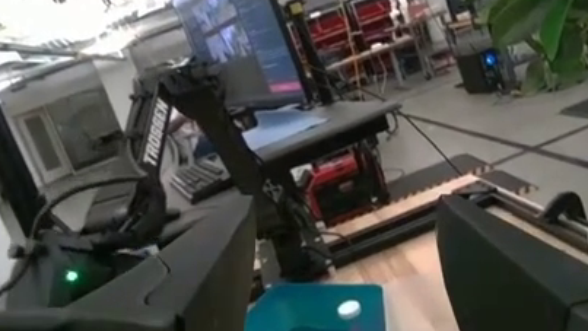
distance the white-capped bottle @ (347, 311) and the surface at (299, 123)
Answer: around 0.98 m
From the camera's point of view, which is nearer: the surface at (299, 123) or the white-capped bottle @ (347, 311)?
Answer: the white-capped bottle @ (347, 311)
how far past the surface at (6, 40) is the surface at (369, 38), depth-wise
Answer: around 1.02 m
